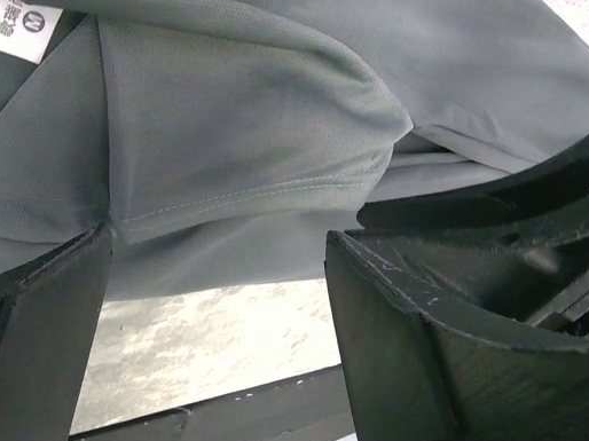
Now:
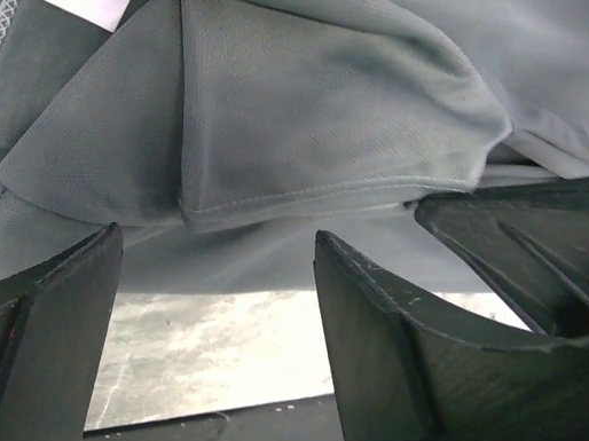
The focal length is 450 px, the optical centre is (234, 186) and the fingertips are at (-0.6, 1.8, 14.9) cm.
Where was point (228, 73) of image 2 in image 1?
[147, 94]
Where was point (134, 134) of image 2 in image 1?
[66, 156]
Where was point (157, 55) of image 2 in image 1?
[82, 82]
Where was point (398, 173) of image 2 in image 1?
[311, 175]
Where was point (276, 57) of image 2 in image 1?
[192, 75]
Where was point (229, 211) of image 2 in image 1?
[157, 218]
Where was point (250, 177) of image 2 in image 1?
[175, 186]
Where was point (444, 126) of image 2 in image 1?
[349, 129]
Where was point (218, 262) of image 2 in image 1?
[161, 267]
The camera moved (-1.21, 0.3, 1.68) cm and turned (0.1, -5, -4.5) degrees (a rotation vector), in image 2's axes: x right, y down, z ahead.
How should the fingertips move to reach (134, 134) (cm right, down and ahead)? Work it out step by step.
Same point in image 1: (66, 156)
Lens distortion: small
Corrected for the turn = (66, 156) rotated by (-0.1, 5, 4.5) degrees = (112, 146)
Disparity in x = 112 - 134 = -22 px
Pixels from centre = 112 - 234 = -122 px
Depth = (focal length * move right - pixels from centre * move ahead) / disparity = (450 * (-1.21) - (-122) * 1.68) / (-22) = (-544.5 - (-204.96)) / (-22) = -339.54 / (-22) = 15.4 cm
Right of the camera = (x - centre x) * depth / focal length = (134 - 234) * 15.4 / 450 = -3.4 cm
Down from the camera = (y - centre y) * depth / focal length = (134 - 186) * 15.4 / 450 = -1.8 cm
Offset = (right, down, depth) - fingertips = (-3.4, -1.8, 15.4) - (-0.6, 1.8, 14.9) = (-2.8, -3.6, 0.5) cm
Between the fingers? no
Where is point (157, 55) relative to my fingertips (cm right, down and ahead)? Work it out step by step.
Same point in image 1: (82, 82)
Lens distortion: small
Corrected for the turn = (82, 82) rotated by (-0.1, 5, 4.5) degrees = (133, 76)
Disparity in x = 133 - 157 = -24 px
Pixels from centre = 133 - 234 = -101 px
Depth = (focal length * move right - pixels from centre * move ahead) / disparity = (450 * (-1.21) - (-101) * 1.68) / (-24) = (-544.5 - (-169.68)) / (-24) = -374.82 / (-24) = 15.6 cm
Right of the camera = (x - centre x) * depth / focal length = (157 - 234) * 15.6 / 450 = -2.7 cm
Down from the camera = (y - centre y) * depth / focal length = (55 - 186) * 15.6 / 450 = -4.5 cm
Offset = (right, down, depth) - fingertips = (-2.7, -4.5, 15.6) - (-0.6, 1.8, 14.9) = (-2.1, -6.3, 0.7) cm
Between the fingers? no
